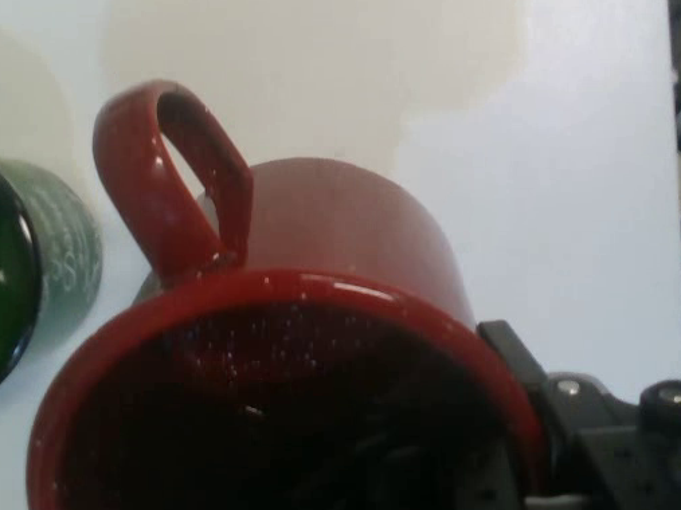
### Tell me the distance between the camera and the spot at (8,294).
32.7 centimeters

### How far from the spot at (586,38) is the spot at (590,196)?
6.1 centimeters

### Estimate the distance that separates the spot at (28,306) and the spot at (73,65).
11.3 centimeters

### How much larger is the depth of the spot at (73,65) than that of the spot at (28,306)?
6.6 centimeters

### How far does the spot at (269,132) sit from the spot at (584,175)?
12.5 centimeters

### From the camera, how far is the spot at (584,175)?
31.9 centimeters

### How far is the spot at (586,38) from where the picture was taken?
31.5 centimeters

